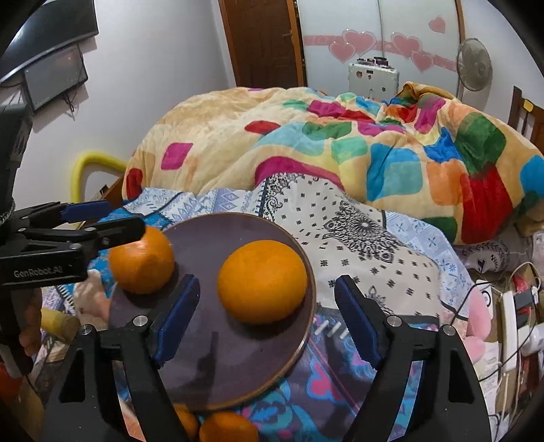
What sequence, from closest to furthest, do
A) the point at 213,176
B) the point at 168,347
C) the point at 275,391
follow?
the point at 168,347 < the point at 275,391 < the point at 213,176

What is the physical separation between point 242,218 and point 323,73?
1.826 meters

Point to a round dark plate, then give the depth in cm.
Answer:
(218, 238), 21.9 cm

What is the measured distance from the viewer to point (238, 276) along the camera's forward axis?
13.1 cm

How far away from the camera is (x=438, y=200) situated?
27.8 cm

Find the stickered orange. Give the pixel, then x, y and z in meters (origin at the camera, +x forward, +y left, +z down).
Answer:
(141,264), at (0.154, 0.106, 0.033)

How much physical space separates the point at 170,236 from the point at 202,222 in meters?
0.040

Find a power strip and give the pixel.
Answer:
[510,320]

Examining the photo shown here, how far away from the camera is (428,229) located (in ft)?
0.928

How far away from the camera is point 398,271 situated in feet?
0.519

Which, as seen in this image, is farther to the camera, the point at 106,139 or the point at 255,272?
the point at 106,139

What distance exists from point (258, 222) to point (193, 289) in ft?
0.399

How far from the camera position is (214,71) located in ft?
6.187

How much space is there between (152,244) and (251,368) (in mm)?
128

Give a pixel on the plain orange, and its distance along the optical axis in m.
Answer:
(262, 286), 0.124 m

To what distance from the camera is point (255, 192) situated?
338 mm

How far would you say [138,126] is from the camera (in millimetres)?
1202

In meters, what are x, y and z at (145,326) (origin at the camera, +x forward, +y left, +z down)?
(0.066, 0.048, 0.040)

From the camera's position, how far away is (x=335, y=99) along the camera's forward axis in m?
0.733

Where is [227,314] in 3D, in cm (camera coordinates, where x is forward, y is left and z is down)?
(15.9, 3.1, 7.3)

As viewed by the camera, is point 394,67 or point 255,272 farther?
point 394,67
